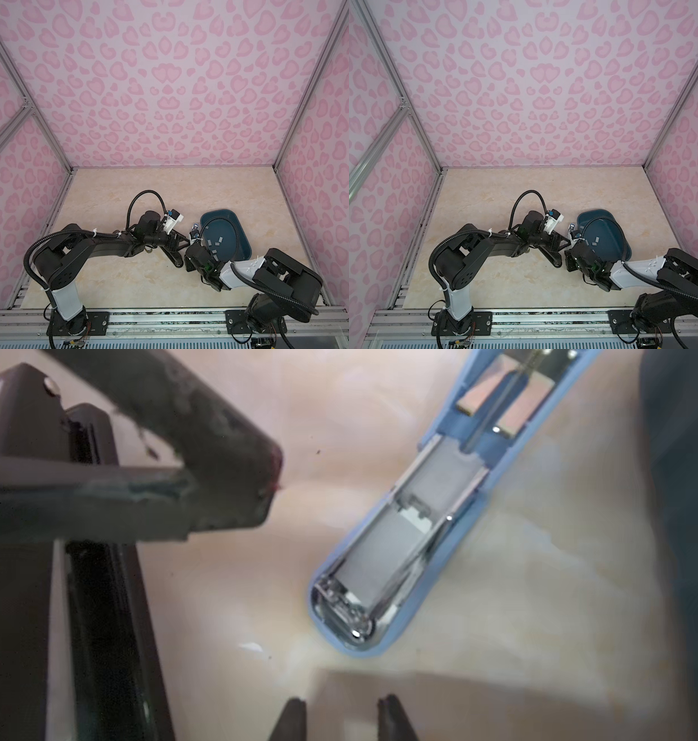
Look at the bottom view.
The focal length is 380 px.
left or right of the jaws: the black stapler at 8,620 left
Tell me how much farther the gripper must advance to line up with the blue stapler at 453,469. 3.4 centimeters
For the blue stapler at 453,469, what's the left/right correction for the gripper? right by 3.2 centimeters
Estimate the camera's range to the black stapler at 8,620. 7.7 centimeters
